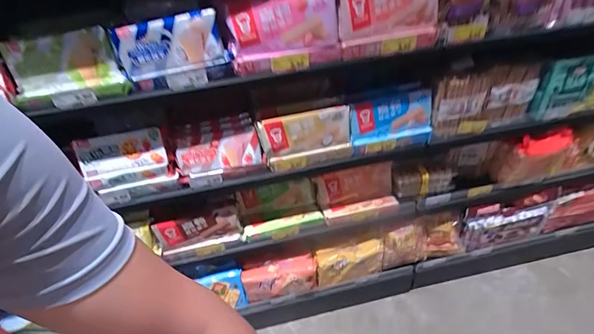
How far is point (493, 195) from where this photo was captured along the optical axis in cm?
126.1

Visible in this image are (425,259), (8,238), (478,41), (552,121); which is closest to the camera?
(8,238)

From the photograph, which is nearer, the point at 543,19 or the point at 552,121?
the point at 543,19

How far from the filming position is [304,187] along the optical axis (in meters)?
1.204

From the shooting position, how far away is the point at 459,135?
1086 millimetres

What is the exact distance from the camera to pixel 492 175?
1.245 meters

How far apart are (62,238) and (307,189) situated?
0.989m

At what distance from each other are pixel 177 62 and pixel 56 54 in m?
0.259

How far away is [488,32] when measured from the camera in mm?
904

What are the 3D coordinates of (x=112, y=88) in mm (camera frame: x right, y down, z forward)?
(-409, -172, 790)

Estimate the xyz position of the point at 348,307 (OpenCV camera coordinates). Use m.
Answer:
(0.197, 0.537, 1.381)

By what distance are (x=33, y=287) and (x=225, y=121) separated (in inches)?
31.16

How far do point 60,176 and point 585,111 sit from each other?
1.386 metres

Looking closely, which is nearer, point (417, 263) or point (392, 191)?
point (392, 191)

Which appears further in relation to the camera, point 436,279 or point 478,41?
point 436,279

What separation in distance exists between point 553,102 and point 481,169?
0.285 metres

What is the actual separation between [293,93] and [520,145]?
0.755 meters

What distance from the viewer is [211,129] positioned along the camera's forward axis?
0.971 m

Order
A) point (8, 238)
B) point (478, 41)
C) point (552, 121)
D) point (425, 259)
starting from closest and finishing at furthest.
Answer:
1. point (8, 238)
2. point (478, 41)
3. point (552, 121)
4. point (425, 259)

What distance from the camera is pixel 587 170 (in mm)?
1300

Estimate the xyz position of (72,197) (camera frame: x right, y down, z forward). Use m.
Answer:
(-0.152, 0.021, 0.242)

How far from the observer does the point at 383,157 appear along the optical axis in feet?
3.466

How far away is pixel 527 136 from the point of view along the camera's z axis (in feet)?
3.741
